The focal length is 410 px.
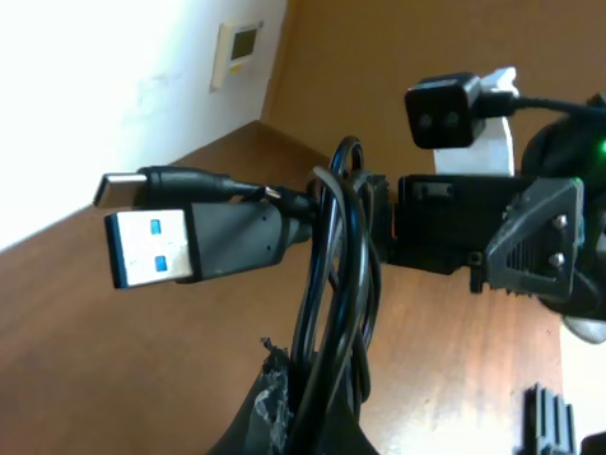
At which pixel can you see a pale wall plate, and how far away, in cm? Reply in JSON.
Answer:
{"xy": [241, 45], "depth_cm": 79.2}

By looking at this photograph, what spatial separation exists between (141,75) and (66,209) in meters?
0.23

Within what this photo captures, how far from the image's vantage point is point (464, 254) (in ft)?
0.90

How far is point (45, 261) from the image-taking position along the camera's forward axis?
0.56 metres

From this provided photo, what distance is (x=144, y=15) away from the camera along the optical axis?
1.882 feet

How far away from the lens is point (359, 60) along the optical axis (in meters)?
0.88

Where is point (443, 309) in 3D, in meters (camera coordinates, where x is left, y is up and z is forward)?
(-0.248, -0.144, 0.726)

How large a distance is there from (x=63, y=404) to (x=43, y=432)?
31 mm

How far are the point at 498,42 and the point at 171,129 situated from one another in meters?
0.62

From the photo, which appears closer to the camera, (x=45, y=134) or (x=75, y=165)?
(x=45, y=134)

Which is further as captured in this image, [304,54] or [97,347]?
[304,54]

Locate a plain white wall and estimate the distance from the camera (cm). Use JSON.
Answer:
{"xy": [24, 86], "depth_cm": 47.4}

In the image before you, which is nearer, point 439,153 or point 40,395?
point 439,153

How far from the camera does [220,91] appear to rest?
0.84m

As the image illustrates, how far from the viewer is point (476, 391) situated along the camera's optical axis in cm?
61.2

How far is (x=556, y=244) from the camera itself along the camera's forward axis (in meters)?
0.22

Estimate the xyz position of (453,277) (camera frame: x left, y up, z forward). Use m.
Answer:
(-0.294, -0.097, 0.803)

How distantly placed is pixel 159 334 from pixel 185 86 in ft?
1.43

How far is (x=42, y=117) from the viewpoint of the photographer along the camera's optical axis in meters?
0.51
